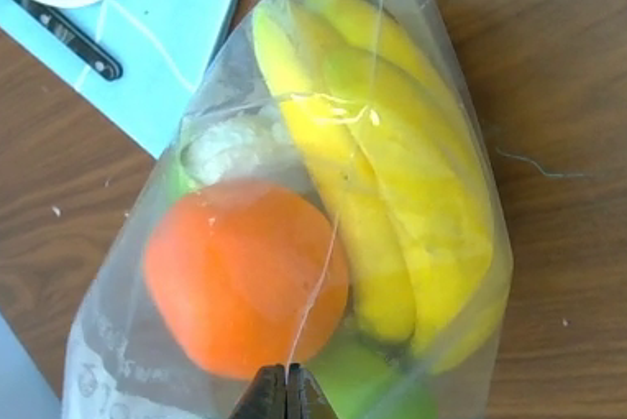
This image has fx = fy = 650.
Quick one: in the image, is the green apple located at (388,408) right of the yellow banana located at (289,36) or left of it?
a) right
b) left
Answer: a
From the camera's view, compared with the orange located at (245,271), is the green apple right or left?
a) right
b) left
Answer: a
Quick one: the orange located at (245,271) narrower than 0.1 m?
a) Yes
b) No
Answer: a
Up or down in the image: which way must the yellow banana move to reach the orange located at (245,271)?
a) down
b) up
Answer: a
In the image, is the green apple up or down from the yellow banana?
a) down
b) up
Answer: a
